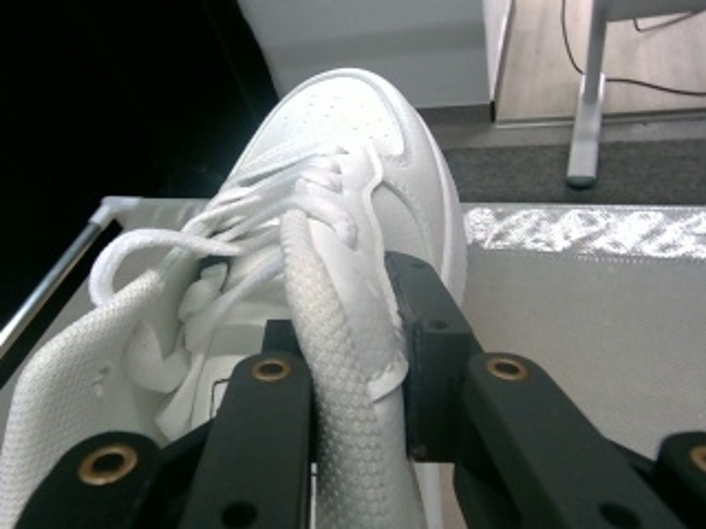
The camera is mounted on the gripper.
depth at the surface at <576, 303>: 19.8 centimetres
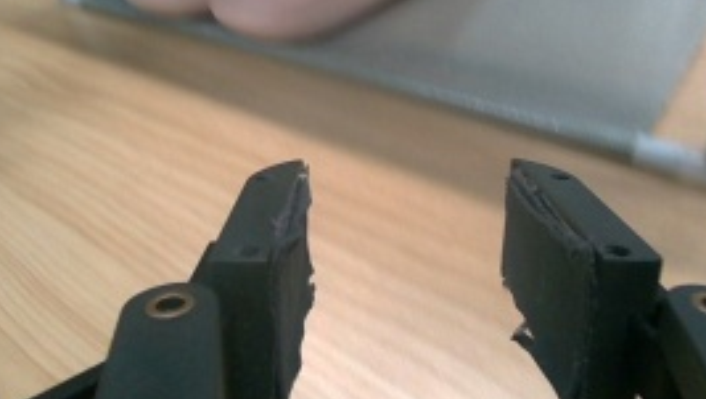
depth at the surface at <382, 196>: 24.5 centimetres
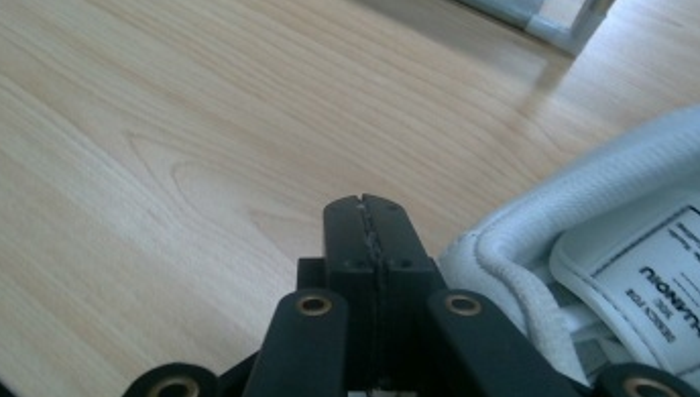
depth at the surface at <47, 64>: 21.7 centimetres
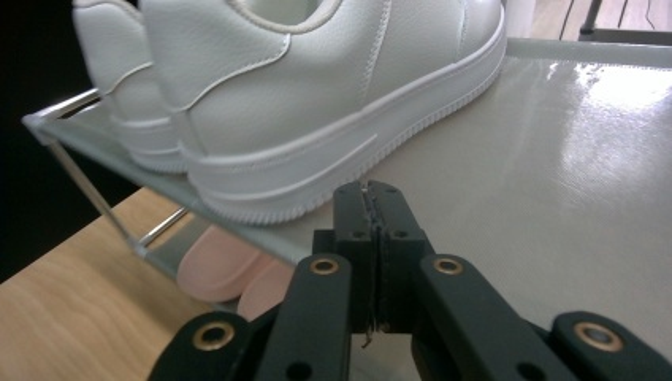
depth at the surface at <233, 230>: 16.8 centimetres
